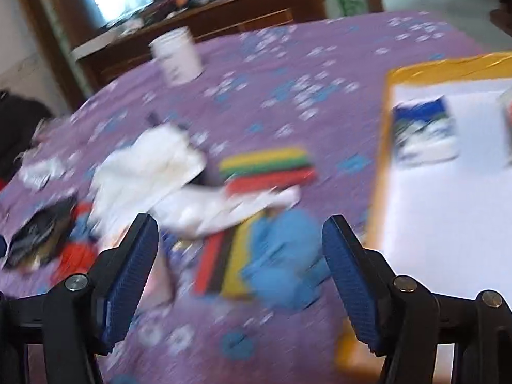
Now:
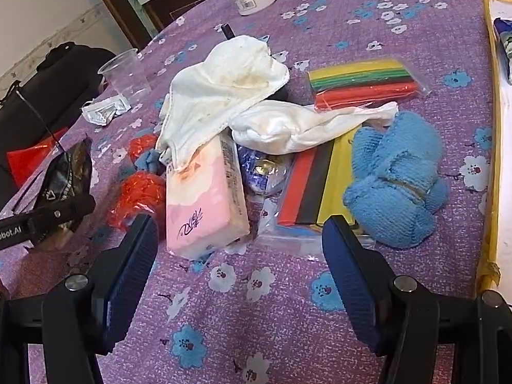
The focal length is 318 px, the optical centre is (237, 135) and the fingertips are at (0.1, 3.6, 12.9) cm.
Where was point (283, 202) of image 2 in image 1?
[197, 274]
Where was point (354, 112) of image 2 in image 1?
[256, 199]
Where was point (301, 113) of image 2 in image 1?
[210, 202]
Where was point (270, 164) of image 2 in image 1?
[186, 242]
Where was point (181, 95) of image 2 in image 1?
[111, 179]
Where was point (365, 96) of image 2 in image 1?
[269, 182]
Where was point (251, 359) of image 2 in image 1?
out of view
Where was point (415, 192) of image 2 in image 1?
[297, 271]
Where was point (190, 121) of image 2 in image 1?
[119, 202]
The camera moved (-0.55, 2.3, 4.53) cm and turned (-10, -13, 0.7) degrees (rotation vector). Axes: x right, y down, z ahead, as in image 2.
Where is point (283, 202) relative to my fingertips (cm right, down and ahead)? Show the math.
In image 1: (197, 274)
Lens distortion: too large to triangulate
Estimated depth ≈ 18.8 cm
Right of the camera = (x - centre x) · depth / focal length = (283 - 237) · 18.8 / 318 = 2.7 cm
Down from the camera = (y - centre y) · depth / focal length = (202 - 135) · 18.8 / 318 = 4.0 cm
Offset = (right, down, depth) - fingertips = (2.7, 4.0, 18.8) - (0.1, 3.6, 12.9) = (2.6, 0.4, 5.9) cm
Would the fingertips close on that exact spot? no
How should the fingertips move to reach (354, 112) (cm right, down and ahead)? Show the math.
In image 1: (256, 199)
Lens distortion: too large to triangulate
Estimated depth ≈ 21.4 cm
Right of the camera ≈ 8.3 cm
Down from the camera ≈ -1.6 cm
Offset = (right, down, depth) - fingertips = (8.3, -1.6, 21.4) - (0.1, 3.6, 12.9) = (8.2, -5.2, 8.5) cm
Would the fingertips close on that exact spot? no
